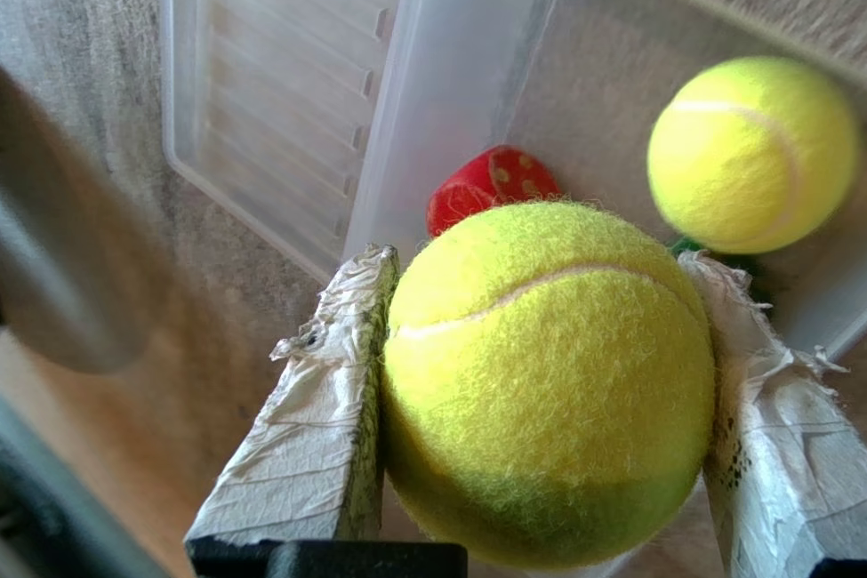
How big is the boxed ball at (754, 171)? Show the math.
Actual span ≈ 6.8 cm
Edges: (754, 57), (754, 254)
Apparent span = 254 − 57 = 197 px
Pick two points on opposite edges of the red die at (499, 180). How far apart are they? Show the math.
Actual span ≈ 6.0 cm
Edges: (429, 203), (545, 166)
Apparent span = √((545 − 429)² + (203 − 166)²) = 122 px
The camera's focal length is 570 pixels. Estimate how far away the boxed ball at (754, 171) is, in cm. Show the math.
Depth = focal length × actual span ÷ apparent span = 570 × 6.8 ÷ 197 = 19.7 cm
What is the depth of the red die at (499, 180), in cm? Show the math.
Depth = focal length × actual span ÷ apparent span = 570 × 6.0 ÷ 122 = 28.0 cm
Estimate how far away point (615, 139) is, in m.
0.268
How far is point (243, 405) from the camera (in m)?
0.585
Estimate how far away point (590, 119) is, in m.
0.272
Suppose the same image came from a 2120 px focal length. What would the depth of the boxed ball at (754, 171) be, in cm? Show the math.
Depth = focal length × actual span ÷ apparent span = 2120 × 6.8 ÷ 197 = 73.2 cm
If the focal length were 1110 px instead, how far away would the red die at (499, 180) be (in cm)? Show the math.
Depth = focal length × actual span ÷ apparent span = 1110 × 6.0 ÷ 122 = 54.6 cm
